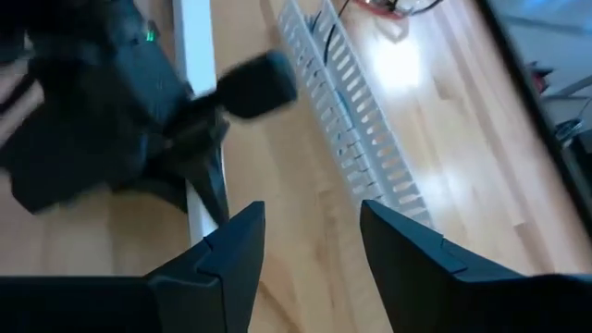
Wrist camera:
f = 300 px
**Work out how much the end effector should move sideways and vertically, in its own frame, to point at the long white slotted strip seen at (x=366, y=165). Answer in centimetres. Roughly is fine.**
Right: 6 centimetres, then down: 5 centimetres.

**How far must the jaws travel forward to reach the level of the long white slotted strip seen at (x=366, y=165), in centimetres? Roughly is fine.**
Around 18 centimetres.

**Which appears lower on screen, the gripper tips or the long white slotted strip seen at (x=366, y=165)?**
The gripper tips.

